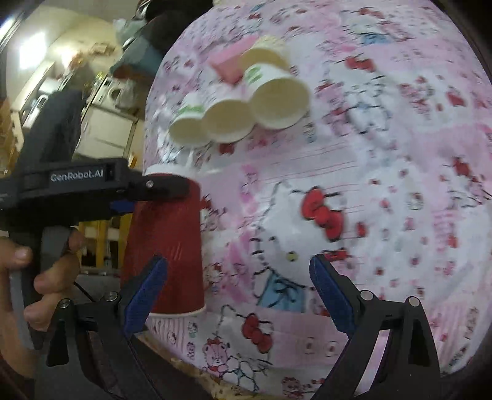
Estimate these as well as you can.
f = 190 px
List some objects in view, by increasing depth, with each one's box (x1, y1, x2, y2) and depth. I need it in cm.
1. white paper cup: [243, 64, 310, 129], 18.0 cm
2. white paper cup: [239, 35, 290, 71], 18.0 cm
3. white paper cup: [203, 83, 255, 143], 22.1 cm
4. pink box: [207, 35, 259, 84], 24.6 cm
5. white paper cup: [169, 92, 210, 146], 26.7 cm
6. white cabinet: [75, 106, 135, 158], 193.1 cm

